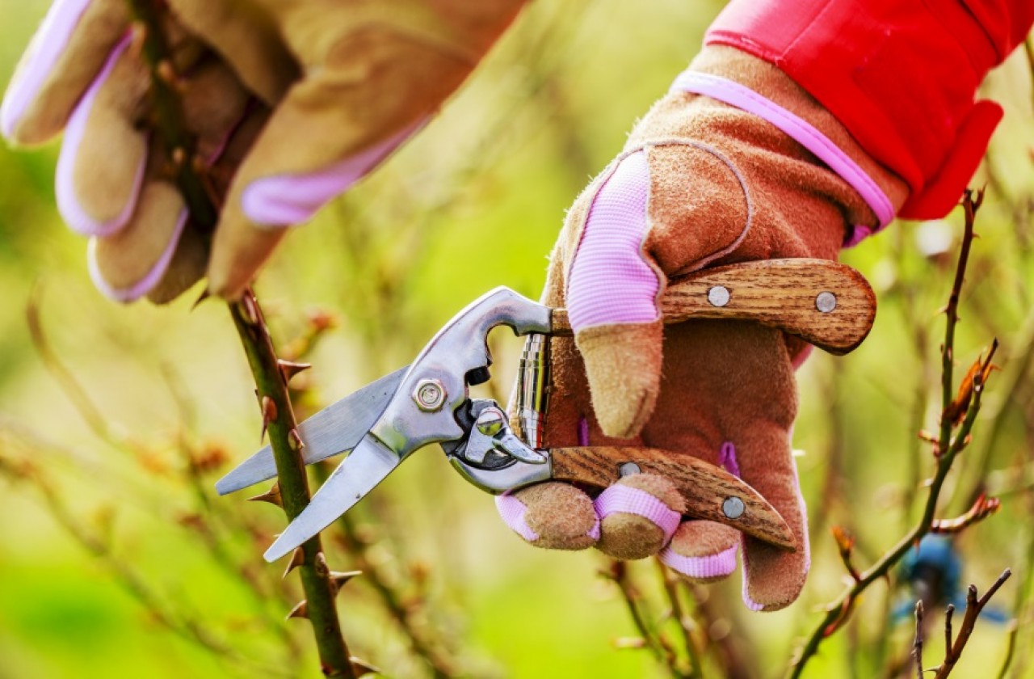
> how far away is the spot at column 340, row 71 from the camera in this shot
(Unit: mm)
About 386 mm.
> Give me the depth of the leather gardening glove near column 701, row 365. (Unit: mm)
468 mm, roughly.
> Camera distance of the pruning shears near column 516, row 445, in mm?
Maybe 459 mm.
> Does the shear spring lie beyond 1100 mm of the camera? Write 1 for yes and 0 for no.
0
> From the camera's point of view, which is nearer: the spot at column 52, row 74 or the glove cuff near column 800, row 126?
The nearer one is the spot at column 52, row 74.
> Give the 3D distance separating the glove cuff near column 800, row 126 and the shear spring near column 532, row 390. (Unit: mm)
I get 115 mm.
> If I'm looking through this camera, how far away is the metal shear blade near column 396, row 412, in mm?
Looks like 463 mm.
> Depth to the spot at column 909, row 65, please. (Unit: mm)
Roughly 476 mm from the viewpoint.
